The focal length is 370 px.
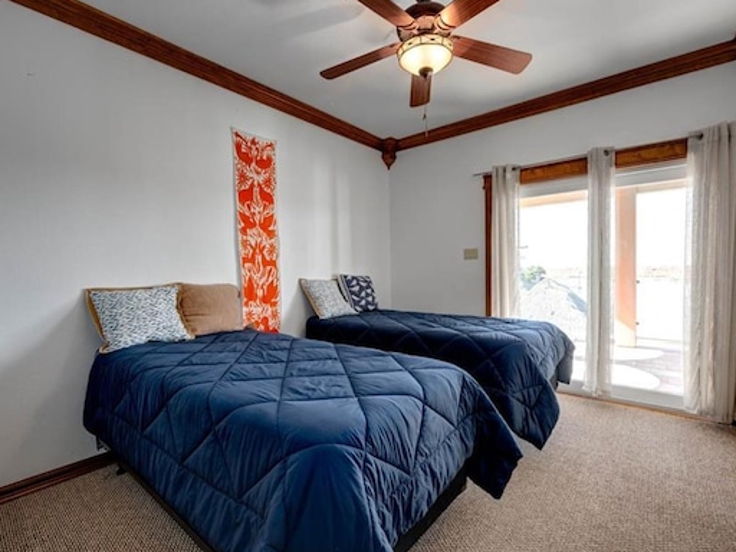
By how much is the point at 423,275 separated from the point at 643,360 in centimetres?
226

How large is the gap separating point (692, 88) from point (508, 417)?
2789mm

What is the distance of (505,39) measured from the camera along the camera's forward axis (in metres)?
2.47

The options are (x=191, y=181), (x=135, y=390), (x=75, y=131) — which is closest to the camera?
(x=135, y=390)

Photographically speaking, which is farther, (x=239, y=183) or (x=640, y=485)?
(x=239, y=183)

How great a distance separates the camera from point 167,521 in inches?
68.3

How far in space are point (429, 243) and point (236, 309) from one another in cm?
231

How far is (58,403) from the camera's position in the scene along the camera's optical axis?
7.05 ft

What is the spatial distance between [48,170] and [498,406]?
2.86 metres

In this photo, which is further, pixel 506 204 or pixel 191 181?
pixel 506 204

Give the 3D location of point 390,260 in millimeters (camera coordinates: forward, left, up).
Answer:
(4576, -291, 180)

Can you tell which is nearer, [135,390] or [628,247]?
[135,390]

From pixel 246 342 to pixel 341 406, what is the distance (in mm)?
1210

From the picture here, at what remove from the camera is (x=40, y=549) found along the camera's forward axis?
1.58 meters

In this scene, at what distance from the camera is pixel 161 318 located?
231cm

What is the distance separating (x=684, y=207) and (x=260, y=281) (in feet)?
11.1

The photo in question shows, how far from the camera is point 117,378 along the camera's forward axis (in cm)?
187

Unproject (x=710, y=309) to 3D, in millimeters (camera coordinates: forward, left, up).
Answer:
(2505, -2455, -244)

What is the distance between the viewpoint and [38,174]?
6.94 ft

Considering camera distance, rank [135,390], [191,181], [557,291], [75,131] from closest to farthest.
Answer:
[135,390] < [75,131] < [191,181] < [557,291]

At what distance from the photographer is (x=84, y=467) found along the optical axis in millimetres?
2204

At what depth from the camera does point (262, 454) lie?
3.50ft

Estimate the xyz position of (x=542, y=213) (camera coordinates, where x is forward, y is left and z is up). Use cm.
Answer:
(353, -172, 61)
